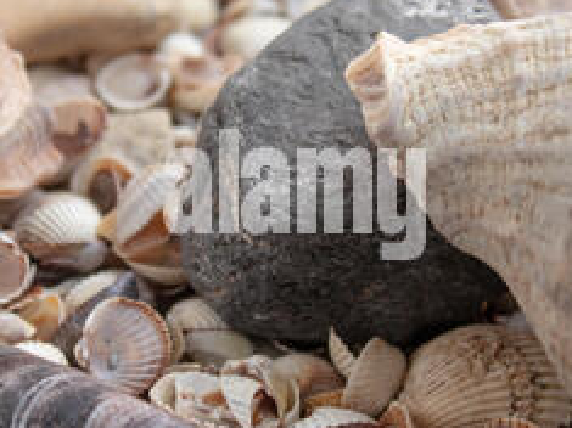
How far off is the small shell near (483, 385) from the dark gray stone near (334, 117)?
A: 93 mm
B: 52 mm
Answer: B: 52 mm
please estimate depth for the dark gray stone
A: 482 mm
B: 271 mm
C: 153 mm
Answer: B: 271 mm
